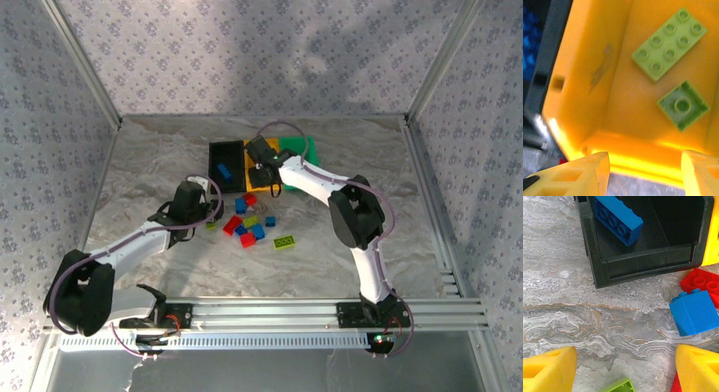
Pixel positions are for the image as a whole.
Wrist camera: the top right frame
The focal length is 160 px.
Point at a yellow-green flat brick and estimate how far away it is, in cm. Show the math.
Location: (669, 42)
Opposite edges: (642, 69), (695, 18)
Size in the image = √((695 - 642)² + (69 - 18)²) = 74 px
True size ≈ 6.4 cm
Depth = focal length × true size / size in the image = 160 × 6.4 / 74 = 13.8 cm
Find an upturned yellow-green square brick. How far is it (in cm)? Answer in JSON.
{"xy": [683, 104], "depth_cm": 13.1}
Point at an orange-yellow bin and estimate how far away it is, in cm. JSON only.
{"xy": [614, 102], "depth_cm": 15.2}
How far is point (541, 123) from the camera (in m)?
0.084
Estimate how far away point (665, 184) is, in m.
0.152
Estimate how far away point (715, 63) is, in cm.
15.3
